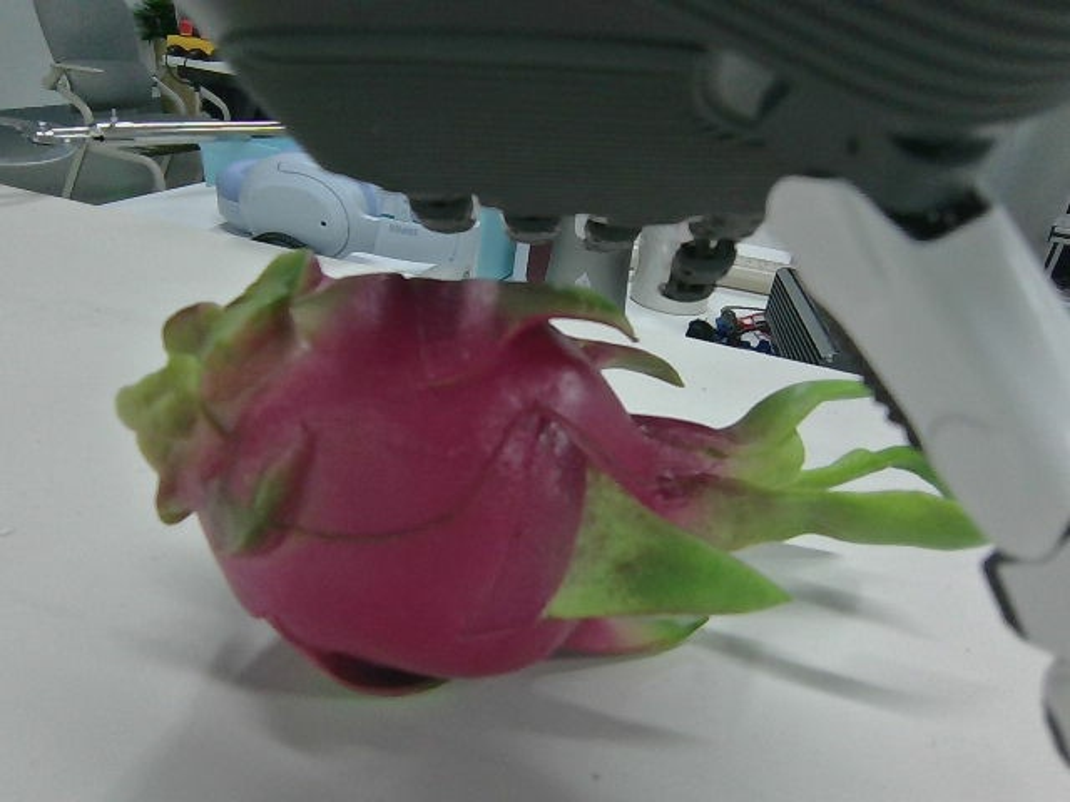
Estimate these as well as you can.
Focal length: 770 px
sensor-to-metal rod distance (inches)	25.1
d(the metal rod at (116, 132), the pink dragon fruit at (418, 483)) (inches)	24.6
